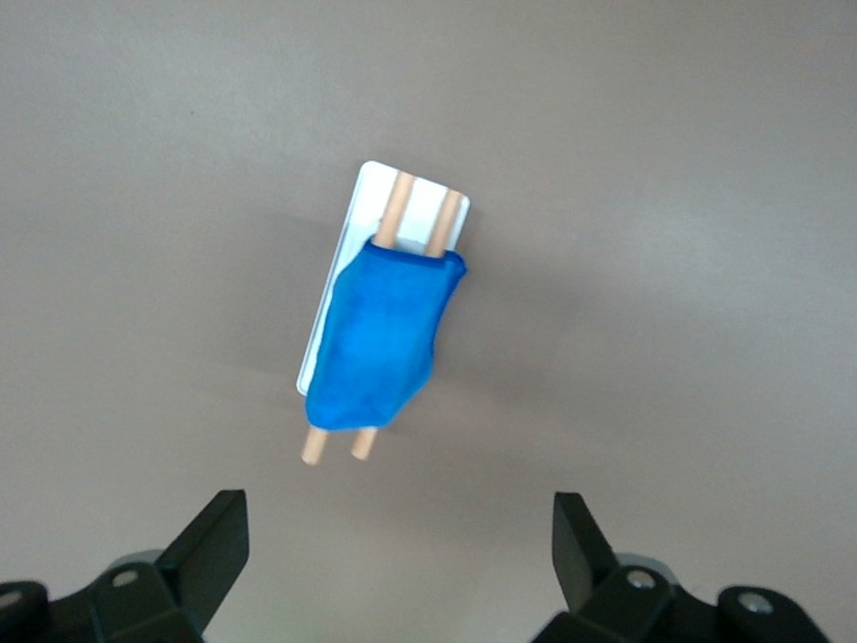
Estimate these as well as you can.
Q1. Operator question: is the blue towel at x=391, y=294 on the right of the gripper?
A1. No

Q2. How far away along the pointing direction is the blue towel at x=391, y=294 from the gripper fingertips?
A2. 22.9cm

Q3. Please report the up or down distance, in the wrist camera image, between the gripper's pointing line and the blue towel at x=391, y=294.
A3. Up 6.7cm

